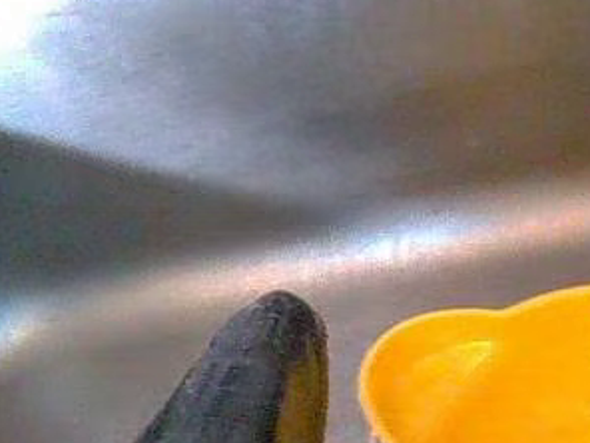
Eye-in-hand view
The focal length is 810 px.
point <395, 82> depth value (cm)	27
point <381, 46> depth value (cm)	26
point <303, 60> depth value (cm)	27
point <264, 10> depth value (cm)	26
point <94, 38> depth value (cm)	27
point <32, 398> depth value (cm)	33
